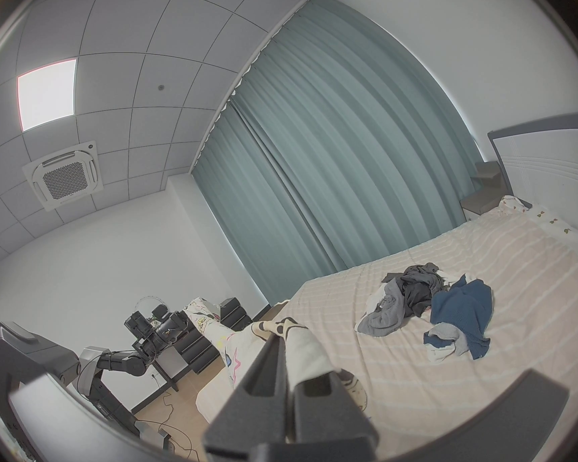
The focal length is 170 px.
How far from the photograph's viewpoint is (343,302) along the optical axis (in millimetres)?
1050

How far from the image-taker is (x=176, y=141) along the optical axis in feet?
6.840

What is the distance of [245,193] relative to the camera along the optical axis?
2330 mm

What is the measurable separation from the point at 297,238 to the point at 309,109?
1.398 meters

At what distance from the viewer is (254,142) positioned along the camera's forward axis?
1.967 meters

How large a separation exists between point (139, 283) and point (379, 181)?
10.894 feet

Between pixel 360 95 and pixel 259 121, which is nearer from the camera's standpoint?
pixel 360 95

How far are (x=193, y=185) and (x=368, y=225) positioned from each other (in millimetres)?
2954

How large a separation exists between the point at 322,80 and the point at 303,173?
3.076 ft

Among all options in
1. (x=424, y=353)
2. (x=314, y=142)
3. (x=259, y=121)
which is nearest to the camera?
(x=424, y=353)

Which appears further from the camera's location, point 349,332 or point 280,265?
point 280,265

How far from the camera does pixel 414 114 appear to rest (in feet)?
3.426

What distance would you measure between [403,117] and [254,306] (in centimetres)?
316.9

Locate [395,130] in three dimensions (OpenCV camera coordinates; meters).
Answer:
(0.867, -0.819, 1.171)

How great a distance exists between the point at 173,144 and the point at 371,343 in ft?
10.061

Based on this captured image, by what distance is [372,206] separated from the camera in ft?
4.894

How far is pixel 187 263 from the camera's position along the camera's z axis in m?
2.652

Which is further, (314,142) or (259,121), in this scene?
(259,121)

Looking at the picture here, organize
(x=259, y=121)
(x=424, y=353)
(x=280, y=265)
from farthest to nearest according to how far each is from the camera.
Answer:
1. (x=280, y=265)
2. (x=259, y=121)
3. (x=424, y=353)

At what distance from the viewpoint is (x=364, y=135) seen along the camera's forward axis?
1.318 m

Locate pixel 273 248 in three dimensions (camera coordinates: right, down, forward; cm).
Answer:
(-20.7, 24.0, 236.9)

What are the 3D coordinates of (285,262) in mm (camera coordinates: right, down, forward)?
(-40, 429, 2339)

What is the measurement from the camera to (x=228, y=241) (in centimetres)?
296.6
